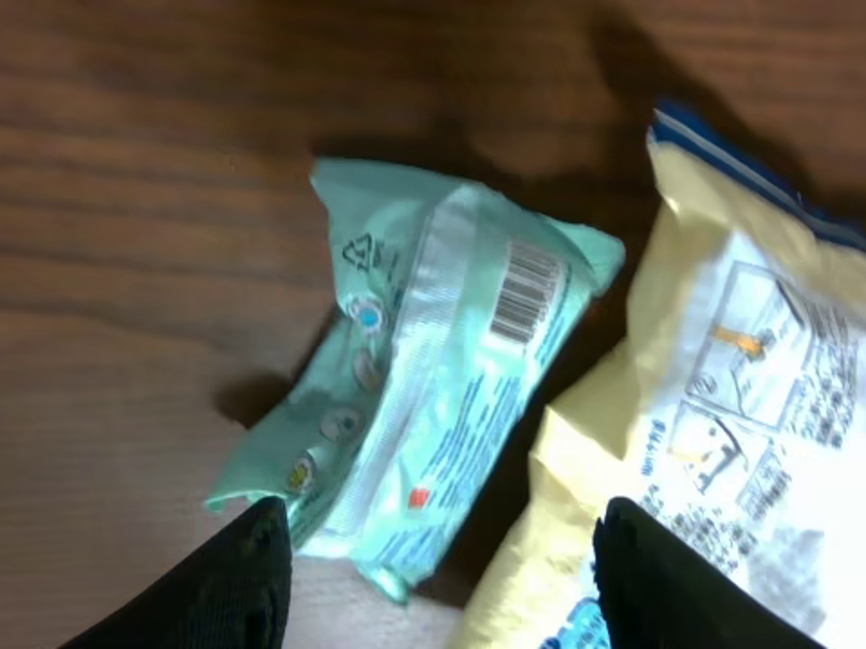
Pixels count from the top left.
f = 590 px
Which horizontal and vertical shift centers the end effector on the barcode at (533, 267)?
[A] left 0.023 metres; up 0.022 metres
[B] right 0.023 metres; up 0.022 metres
[C] left 0.023 metres; down 0.022 metres
[D] right 0.023 metres; down 0.022 metres
-> B
State the gripper-frame displacement from the fingertips to the green Kleenex tissue pack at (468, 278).
[A] right 0.008 metres; up 0.021 metres; forward 0.058 metres
[B] right 0.008 metres; down 0.021 metres; forward 0.058 metres
-> A
Camera-to-barcode at (533, 267) range?
[A] 0.302 metres
[B] 0.440 metres
[C] 0.207 metres
[D] 0.142 metres
-> D
